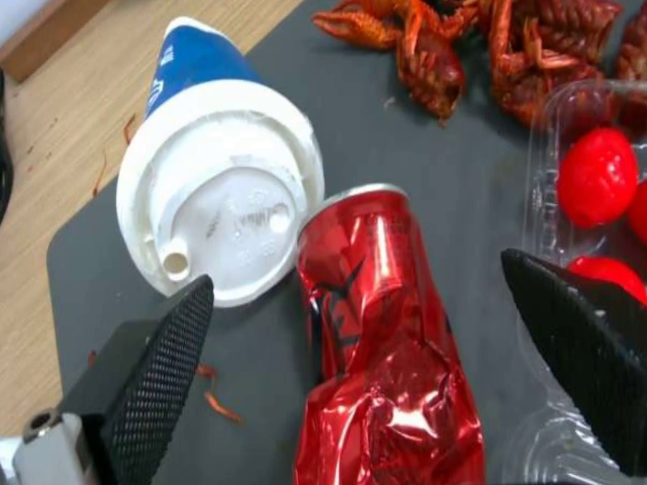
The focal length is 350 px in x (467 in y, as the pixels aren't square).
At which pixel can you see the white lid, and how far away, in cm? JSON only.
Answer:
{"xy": [218, 198], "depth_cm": 14.5}

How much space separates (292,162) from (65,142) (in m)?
0.275

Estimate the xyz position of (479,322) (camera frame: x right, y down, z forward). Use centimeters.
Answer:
(7.3, 2.8, 16.2)

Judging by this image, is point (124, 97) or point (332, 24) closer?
point (332, 24)

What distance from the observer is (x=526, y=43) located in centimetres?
18.0

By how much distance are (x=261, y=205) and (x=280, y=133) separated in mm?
25

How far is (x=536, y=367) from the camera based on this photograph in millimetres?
144

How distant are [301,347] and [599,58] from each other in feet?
0.625

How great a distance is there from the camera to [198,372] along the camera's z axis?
19.7 cm

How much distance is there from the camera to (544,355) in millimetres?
97

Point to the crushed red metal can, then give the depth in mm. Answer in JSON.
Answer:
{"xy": [387, 354], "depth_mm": 134}

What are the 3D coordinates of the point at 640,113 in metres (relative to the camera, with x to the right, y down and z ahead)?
(0.144, -0.044, 0.155)

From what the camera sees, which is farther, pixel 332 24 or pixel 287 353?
pixel 332 24

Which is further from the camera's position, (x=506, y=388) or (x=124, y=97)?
(x=124, y=97)

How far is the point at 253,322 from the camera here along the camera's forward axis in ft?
0.641

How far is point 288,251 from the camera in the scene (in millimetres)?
174

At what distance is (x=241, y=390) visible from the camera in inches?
7.31

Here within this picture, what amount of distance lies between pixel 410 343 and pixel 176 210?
10.1cm

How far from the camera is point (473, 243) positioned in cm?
17.4
